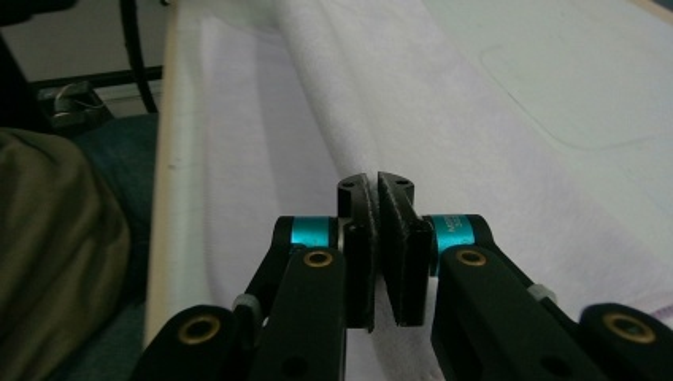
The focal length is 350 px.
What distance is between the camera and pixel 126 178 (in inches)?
14.18

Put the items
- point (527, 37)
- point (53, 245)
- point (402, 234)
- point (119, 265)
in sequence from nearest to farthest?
1. point (402, 234)
2. point (53, 245)
3. point (119, 265)
4. point (527, 37)

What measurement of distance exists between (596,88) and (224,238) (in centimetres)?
31.7

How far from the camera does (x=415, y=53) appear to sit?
310mm

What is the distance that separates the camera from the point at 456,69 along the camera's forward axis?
0.975ft

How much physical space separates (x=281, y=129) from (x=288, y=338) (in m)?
0.22

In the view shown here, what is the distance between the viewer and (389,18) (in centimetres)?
33.7

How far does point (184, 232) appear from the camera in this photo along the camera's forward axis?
0.20m

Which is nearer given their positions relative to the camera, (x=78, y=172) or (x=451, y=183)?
(x=451, y=183)

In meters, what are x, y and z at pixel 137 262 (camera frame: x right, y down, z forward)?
(-0.180, 0.065, 0.311)

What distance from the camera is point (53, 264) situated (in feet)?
0.84

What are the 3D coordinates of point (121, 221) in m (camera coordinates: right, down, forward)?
(-0.203, 0.029, 0.325)

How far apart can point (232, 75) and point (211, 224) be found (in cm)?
15.7

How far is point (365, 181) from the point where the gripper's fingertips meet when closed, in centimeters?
1.7

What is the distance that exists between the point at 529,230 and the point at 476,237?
0.457ft

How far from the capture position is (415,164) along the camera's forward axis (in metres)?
0.23

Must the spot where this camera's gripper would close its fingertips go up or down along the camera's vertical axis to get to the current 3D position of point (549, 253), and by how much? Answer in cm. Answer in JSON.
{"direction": "down", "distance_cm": 2.6}

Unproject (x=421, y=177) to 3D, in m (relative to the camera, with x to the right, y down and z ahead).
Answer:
(0.056, -0.009, 0.225)

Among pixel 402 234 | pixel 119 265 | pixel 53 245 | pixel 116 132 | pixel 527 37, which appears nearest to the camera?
pixel 402 234

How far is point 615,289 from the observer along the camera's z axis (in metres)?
0.17

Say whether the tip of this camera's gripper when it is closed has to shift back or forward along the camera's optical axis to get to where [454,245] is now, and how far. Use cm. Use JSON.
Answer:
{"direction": "back", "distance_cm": 2.9}

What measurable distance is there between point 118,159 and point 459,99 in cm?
34.8

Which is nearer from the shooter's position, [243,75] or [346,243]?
[346,243]

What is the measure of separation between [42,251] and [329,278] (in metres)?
0.29

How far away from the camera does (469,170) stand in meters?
0.23

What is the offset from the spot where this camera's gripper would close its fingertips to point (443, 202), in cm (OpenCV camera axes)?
(5.8, -0.1, 10.0)

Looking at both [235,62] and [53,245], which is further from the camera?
[235,62]
